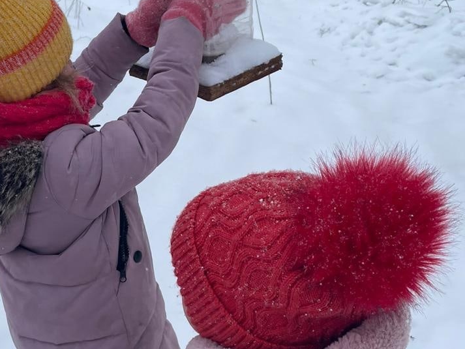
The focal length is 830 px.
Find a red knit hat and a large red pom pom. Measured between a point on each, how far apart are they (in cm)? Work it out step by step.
Red knit hat: pixel (309, 251), depth ~ 85.9 cm
Large red pom pom: pixel (374, 228), depth ~ 84.4 cm
Offset in the image plane ~ 6.8 cm
Depth offset = 85.9 - 84.4 = 1.5 cm
Total distance = sqrt(offset in the image plane**2 + depth offset**2) = sqrt(6.8**2 + 1.5**2) = 7.0 cm
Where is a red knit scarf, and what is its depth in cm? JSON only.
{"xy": [14, 115], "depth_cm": 109.5}
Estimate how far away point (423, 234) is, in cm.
84.8
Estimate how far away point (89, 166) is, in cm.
110.4
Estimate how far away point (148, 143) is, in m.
1.132
